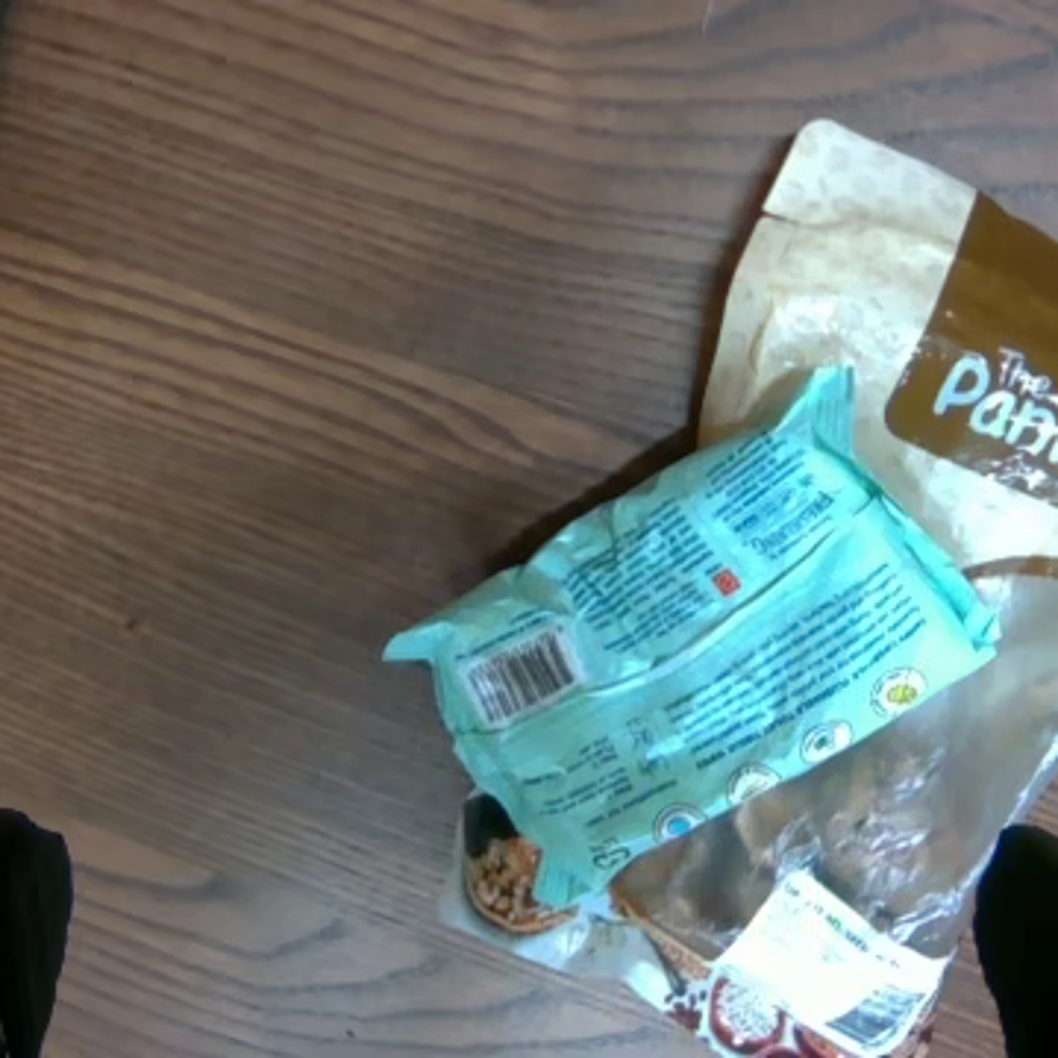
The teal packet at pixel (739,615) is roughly 2.9 in across.
